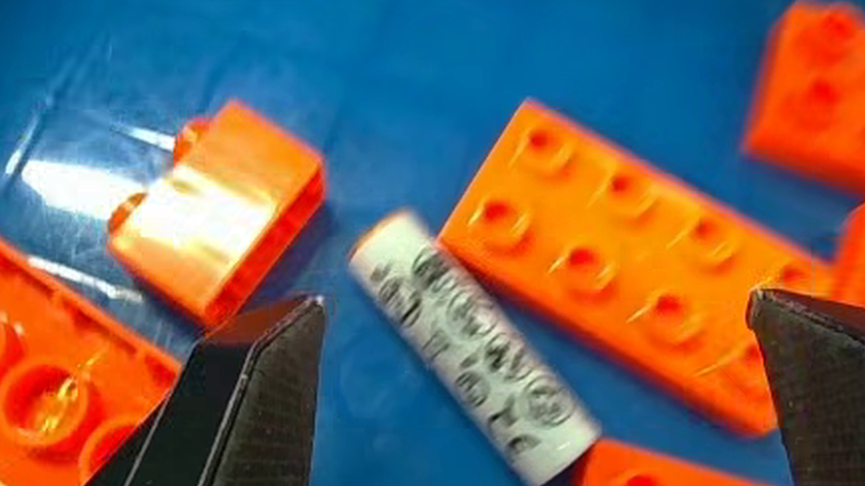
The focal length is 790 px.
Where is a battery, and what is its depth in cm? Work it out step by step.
Pixel: (473, 349)
Endpoints: (374, 228), (570, 465)
Apparent size = √((570 - 374)² + (465 - 228)²) = 308 px
Real size ≈ 4.7 cm
Depth = focal length × real size / apparent size = 790 × 4.7 / 308 = 12.1 cm
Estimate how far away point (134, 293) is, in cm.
12.5
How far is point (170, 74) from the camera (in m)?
0.140
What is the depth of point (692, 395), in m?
0.126
